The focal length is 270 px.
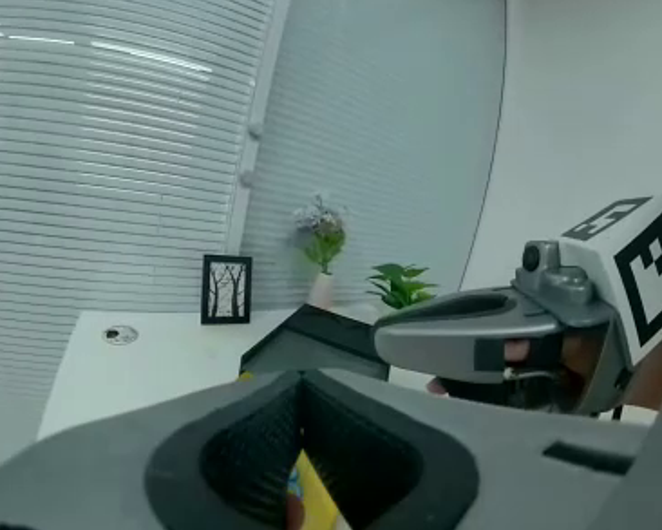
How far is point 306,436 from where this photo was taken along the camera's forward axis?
0.104 m

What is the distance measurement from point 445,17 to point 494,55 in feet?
1.329

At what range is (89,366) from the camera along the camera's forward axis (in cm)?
32.8

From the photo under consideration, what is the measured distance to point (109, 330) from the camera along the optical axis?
429 millimetres

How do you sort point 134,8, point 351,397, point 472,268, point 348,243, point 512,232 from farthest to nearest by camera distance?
point 472,268 → point 512,232 → point 348,243 → point 134,8 → point 351,397

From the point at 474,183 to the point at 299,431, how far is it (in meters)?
1.274

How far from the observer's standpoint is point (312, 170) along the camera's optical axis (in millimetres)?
683

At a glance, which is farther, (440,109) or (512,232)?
(512,232)

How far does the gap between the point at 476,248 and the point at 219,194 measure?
115.9cm

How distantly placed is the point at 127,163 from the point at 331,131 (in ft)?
1.658

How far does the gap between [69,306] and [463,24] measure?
1613 millimetres

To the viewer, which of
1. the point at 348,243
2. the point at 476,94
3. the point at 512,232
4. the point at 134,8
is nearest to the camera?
the point at 134,8

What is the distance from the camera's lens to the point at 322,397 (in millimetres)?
95

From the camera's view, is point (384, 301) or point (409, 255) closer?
point (384, 301)

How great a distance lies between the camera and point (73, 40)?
0.933 ft

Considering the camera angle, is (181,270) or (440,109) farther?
(440,109)

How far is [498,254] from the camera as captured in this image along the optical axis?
117.1cm

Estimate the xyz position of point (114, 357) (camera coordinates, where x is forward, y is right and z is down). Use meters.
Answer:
(0.372, -0.360, 0.167)

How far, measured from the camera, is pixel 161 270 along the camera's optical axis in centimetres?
54.2

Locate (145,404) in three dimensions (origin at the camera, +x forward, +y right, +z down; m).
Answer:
(0.316, -0.255, 0.205)

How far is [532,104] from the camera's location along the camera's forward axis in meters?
1.011

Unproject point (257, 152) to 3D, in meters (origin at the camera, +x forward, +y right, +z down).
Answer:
(0.589, -0.169, -0.263)

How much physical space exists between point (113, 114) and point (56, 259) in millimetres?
326
